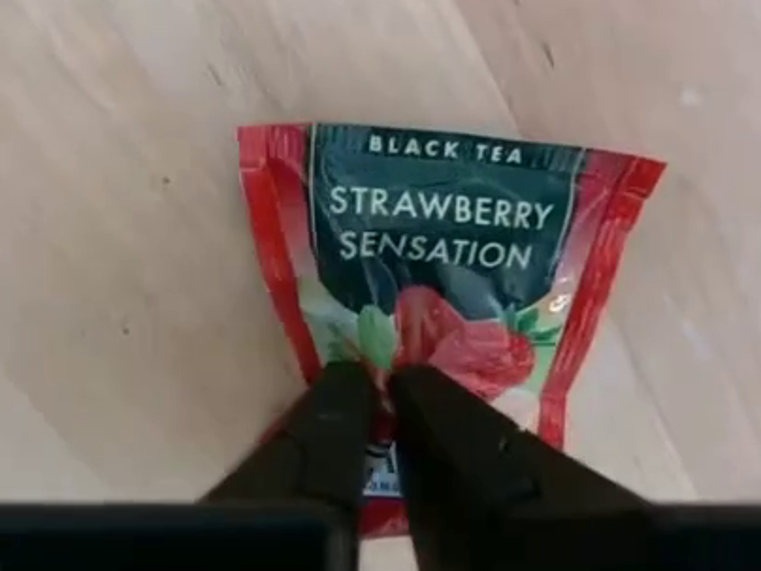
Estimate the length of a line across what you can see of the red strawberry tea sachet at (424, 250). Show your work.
True size ≈ 3.9 cm
Edges: (393, 367), (455, 134)
Size in the image = √((455 − 393)² + (367 − 134)²) = 241 px
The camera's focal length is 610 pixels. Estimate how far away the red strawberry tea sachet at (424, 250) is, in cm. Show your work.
Depth = focal length × true size / size in the image = 610 × 3.9 / 241 = 9.9 cm
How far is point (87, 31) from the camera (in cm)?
9.6
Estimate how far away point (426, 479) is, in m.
0.080
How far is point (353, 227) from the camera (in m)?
0.099
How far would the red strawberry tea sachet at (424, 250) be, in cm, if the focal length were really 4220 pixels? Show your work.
Depth = focal length × true size / size in the image = 4220 × 3.9 / 241 = 68.3 cm
